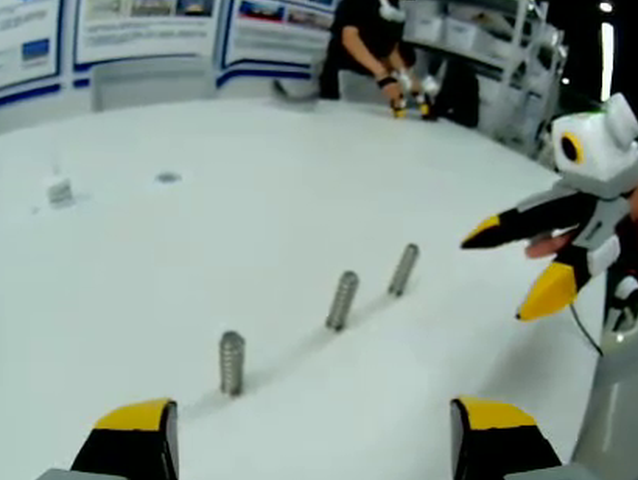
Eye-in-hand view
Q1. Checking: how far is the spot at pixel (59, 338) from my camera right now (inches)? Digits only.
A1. 7.8

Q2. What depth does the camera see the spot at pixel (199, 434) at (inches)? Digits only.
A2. 6.9

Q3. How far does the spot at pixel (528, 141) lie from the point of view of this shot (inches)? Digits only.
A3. 107.7

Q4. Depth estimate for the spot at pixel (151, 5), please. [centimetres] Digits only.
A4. 142.7

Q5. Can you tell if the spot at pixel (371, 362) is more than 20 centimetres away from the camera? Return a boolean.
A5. true

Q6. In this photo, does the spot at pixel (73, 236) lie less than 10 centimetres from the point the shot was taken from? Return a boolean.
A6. false

